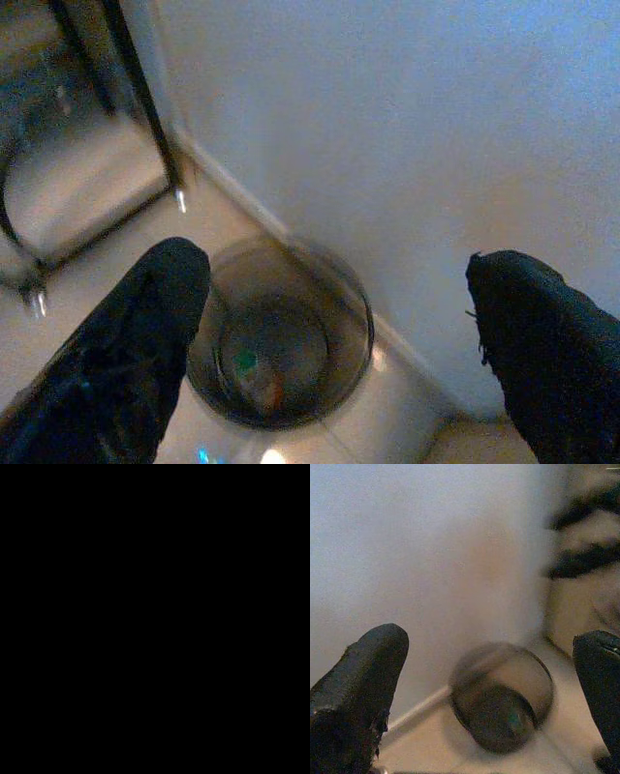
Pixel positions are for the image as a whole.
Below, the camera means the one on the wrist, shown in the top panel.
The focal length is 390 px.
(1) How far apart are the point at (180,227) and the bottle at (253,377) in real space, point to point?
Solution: Estimated: 35.8 cm.
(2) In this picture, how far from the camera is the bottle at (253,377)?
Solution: I'd estimate 69.4 cm.
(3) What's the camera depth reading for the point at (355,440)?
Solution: I'd say 70.1 cm.
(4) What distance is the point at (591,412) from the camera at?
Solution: About 6.2 cm.
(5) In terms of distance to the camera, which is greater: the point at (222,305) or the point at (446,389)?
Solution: My answer is the point at (222,305).
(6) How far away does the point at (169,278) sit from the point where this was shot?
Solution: Roughly 8.3 cm.
